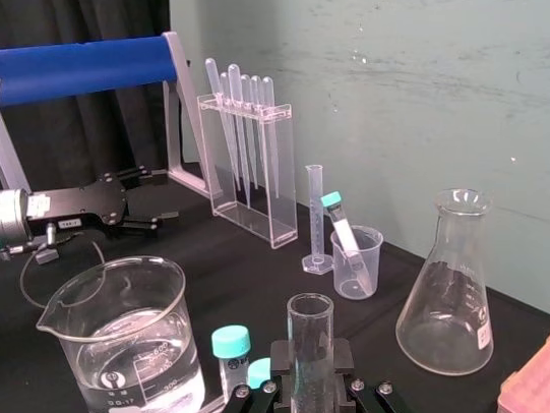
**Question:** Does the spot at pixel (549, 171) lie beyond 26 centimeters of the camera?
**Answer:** yes

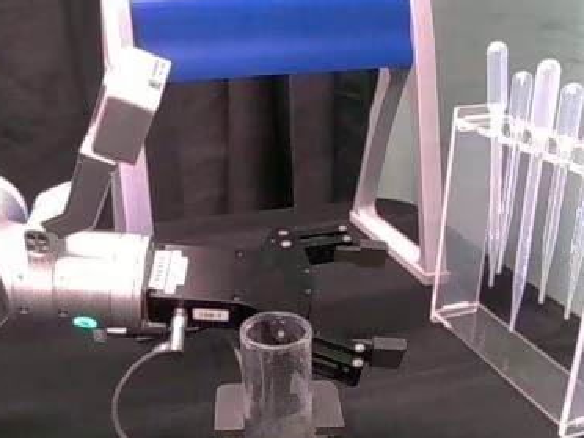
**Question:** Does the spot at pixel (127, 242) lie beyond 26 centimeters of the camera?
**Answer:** yes

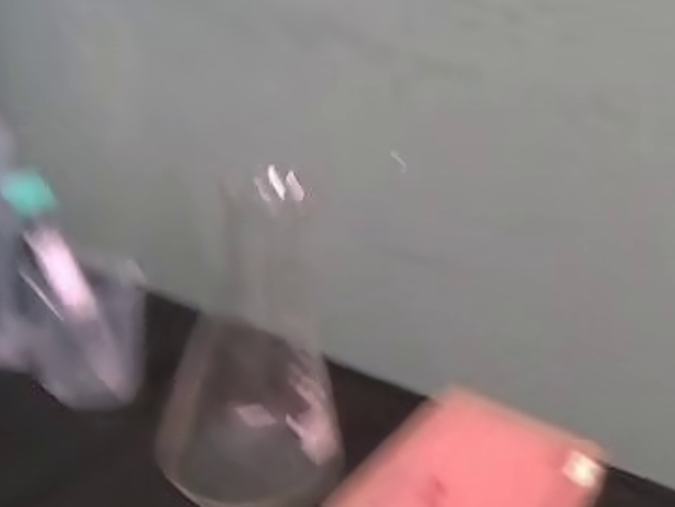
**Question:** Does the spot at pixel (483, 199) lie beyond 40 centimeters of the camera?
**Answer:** yes

